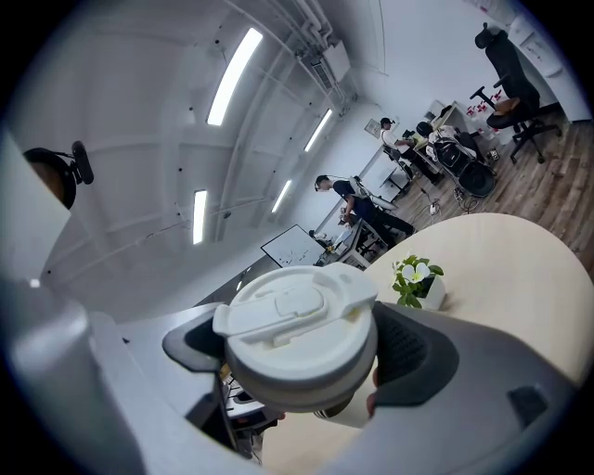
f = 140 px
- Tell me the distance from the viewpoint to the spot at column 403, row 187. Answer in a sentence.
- The spot at column 403, row 187 appears at a camera distance of 343cm.
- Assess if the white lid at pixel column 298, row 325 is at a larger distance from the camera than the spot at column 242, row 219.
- No
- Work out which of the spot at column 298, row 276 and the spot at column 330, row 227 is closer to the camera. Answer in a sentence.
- Of the spot at column 298, row 276 and the spot at column 330, row 227, the camera is closer to the spot at column 298, row 276.
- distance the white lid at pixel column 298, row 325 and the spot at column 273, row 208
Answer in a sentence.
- Measured in 3D, the distance from the white lid at pixel column 298, row 325 to the spot at column 273, row 208 is 437cm.
